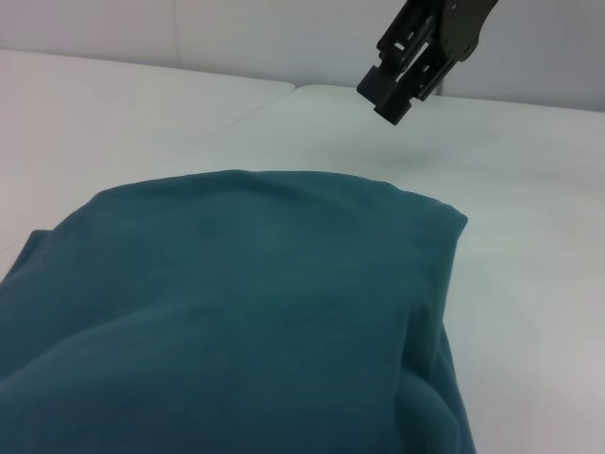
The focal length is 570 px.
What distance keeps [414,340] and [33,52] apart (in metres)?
0.87

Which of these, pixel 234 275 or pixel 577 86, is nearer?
pixel 234 275

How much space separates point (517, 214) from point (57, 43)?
29.58 inches

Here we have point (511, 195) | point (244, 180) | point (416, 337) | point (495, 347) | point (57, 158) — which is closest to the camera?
point (416, 337)

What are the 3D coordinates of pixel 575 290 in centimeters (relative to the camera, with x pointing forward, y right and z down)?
(32.8, 15.7, 3.4)

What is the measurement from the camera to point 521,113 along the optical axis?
0.61m

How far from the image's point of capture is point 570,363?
10.87 inches

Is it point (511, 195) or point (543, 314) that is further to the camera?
point (511, 195)

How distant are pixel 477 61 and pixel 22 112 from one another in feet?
1.67

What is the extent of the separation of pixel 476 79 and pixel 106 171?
1.373 ft

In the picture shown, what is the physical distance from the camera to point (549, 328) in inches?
11.79

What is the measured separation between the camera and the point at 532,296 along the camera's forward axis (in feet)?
1.06

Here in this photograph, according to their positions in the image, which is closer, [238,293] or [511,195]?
[238,293]

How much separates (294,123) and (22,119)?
291 millimetres

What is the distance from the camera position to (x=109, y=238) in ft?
1.00

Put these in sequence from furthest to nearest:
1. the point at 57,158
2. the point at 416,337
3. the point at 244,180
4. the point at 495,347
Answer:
1. the point at 57,158
2. the point at 244,180
3. the point at 495,347
4. the point at 416,337

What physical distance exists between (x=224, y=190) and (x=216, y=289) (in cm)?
10.1

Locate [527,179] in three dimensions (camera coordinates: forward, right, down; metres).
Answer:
(0.467, 0.185, -0.042)

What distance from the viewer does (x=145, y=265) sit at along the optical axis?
0.28m

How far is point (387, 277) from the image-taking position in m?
0.26

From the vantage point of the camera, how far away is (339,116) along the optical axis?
621mm

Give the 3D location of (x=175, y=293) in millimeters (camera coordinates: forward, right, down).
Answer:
(256, -53, 28)

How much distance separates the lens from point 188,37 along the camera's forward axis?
2.585 feet
